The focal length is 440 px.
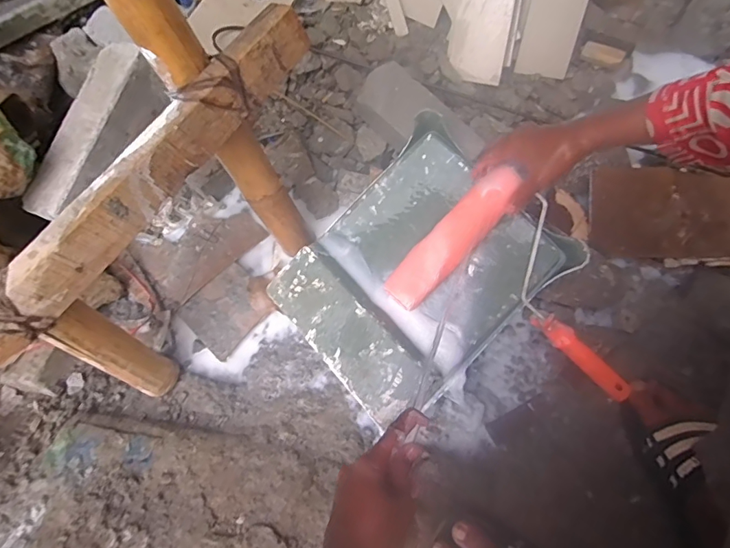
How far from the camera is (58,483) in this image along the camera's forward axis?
0.619 meters

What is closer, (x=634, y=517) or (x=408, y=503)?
(x=408, y=503)

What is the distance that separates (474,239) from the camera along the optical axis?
1.879 feet

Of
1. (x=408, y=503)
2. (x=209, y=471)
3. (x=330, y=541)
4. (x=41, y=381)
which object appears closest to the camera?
(x=330, y=541)

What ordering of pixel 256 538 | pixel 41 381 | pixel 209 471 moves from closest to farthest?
pixel 256 538 → pixel 209 471 → pixel 41 381

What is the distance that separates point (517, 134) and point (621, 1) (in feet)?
2.261

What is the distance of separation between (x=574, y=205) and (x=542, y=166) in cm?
28.6

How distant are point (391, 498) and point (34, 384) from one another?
572mm

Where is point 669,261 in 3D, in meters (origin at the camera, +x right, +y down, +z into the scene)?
(0.516, -0.022, 0.723)

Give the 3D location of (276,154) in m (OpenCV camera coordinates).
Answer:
(-0.162, -0.221, 0.803)

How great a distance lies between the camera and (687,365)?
2.180ft

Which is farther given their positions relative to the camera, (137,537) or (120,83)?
(120,83)

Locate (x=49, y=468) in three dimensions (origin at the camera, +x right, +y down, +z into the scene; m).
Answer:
(-0.417, 0.255, 0.624)

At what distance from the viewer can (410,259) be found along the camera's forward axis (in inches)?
22.97

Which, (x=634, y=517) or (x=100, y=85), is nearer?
(x=634, y=517)

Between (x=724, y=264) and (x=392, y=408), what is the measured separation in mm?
615

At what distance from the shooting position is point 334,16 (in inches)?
34.03

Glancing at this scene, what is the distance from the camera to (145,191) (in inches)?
17.99

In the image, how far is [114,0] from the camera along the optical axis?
398mm

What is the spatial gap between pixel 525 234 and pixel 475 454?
12.45 inches

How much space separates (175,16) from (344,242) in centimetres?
34.4

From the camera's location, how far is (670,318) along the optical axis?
2.237 ft

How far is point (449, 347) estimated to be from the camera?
1.962 ft
